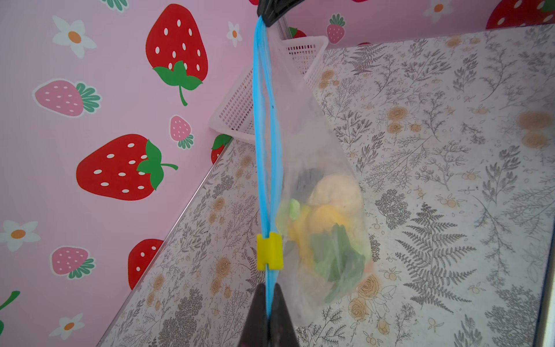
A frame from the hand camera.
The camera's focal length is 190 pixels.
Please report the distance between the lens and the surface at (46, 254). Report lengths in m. roughly 0.440 m
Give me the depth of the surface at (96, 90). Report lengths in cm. roughly 43.5 cm
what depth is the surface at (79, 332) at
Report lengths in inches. roughly 20.6 in
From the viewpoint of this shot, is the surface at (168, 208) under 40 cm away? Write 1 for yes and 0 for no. 0
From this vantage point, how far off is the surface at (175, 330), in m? roughly 0.459 m
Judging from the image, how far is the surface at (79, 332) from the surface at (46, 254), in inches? roughly 9.5 in
